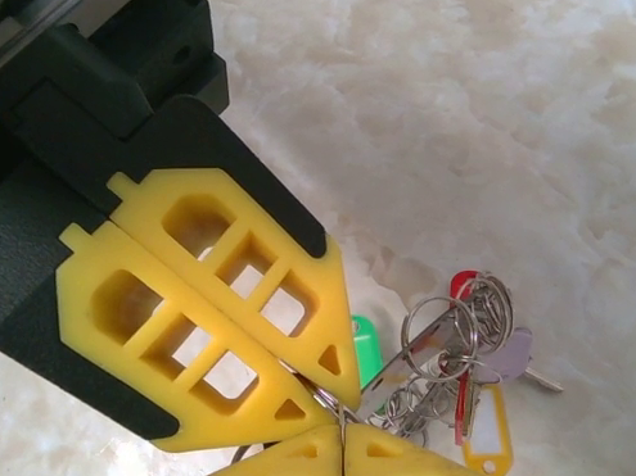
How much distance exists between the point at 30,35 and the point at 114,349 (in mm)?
55

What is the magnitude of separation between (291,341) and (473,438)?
17.4 centimetres

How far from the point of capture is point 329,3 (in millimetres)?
417

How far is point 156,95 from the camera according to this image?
125 millimetres

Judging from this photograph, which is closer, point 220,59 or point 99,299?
point 99,299

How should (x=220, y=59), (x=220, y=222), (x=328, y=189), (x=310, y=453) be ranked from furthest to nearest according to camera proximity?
(x=328, y=189) → (x=220, y=59) → (x=220, y=222) → (x=310, y=453)

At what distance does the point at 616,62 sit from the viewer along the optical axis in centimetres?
32.3

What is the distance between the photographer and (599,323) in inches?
9.72

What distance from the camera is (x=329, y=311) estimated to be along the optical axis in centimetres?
10.3

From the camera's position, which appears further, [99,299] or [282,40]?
[282,40]

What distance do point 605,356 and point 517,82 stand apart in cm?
18.8

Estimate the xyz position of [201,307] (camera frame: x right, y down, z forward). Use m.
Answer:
(-0.021, 0.013, 0.092)

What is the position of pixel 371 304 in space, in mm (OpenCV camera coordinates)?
(30, 37, 280)

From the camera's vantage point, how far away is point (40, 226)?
0.084 meters

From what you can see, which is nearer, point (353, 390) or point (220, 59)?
point (353, 390)

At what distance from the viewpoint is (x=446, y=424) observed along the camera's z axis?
238mm

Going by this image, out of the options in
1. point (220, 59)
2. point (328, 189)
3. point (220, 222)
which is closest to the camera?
point (220, 222)

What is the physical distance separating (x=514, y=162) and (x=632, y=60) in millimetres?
111

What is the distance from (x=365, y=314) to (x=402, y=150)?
115mm

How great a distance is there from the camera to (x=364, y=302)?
283 millimetres

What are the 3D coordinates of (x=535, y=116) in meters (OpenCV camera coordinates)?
(0.138, -0.078, 0.318)

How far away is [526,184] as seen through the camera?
0.295m

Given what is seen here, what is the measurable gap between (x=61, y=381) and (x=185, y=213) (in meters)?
0.036
